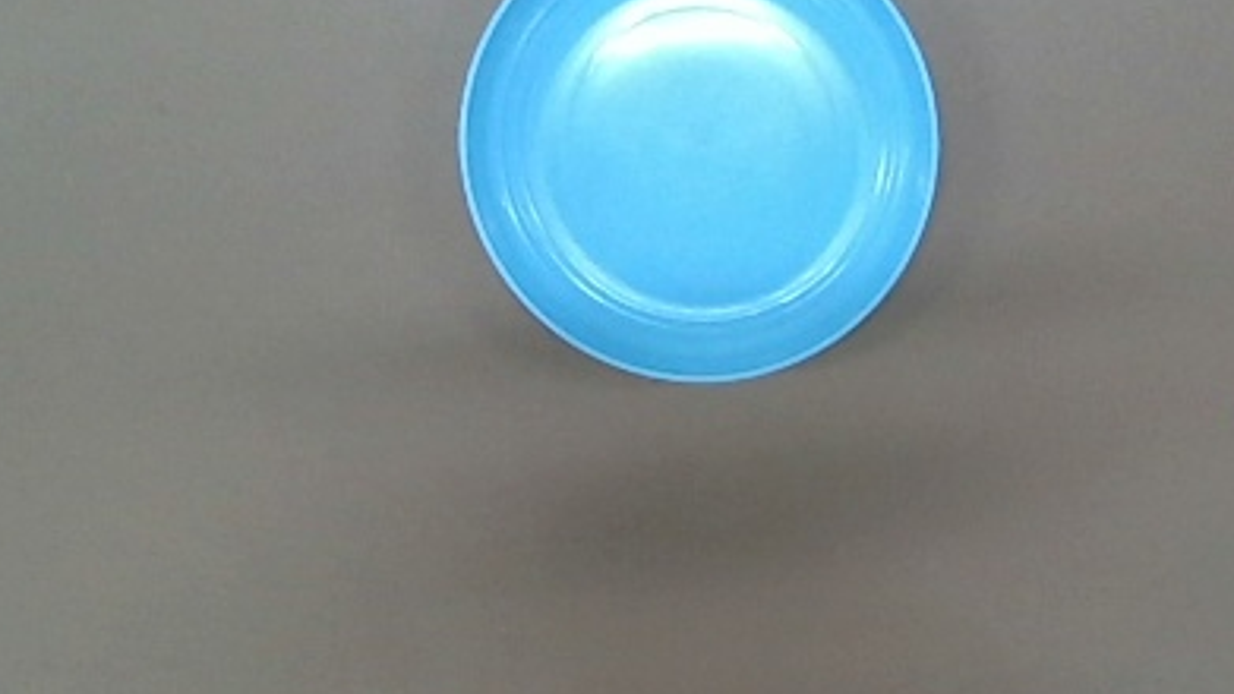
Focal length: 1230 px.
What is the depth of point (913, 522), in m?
0.570
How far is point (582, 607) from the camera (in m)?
0.576
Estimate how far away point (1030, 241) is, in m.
0.541
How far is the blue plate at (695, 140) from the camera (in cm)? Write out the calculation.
Physical size ≈ 19.8 cm
Edges: (459, 141), (938, 141)
Apparent size = 938 - 459 = 479 px
Distance from the camera = focal length × physical size / apparent size = 1230 × 19.8 / 479 = 50.8 cm
